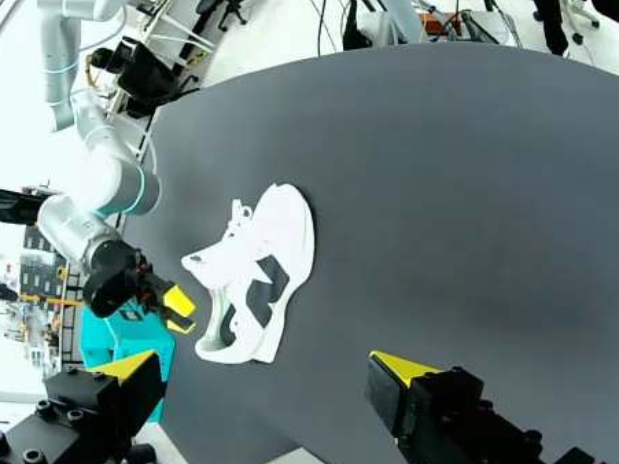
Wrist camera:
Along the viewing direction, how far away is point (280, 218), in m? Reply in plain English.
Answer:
Seen from the camera, point (280, 218) lies at a depth of 0.411 m.
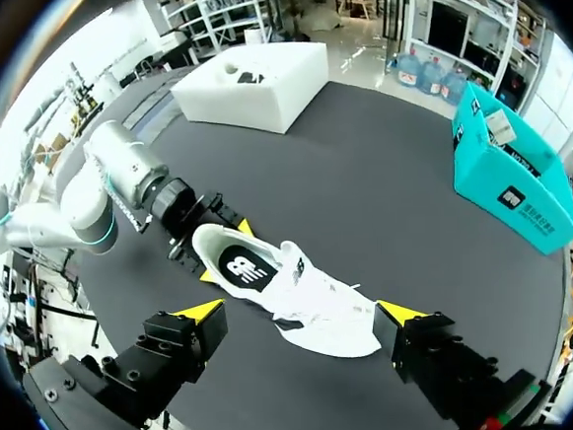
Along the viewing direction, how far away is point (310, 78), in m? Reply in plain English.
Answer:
Seen from the camera, point (310, 78) lies at a depth of 0.454 m.
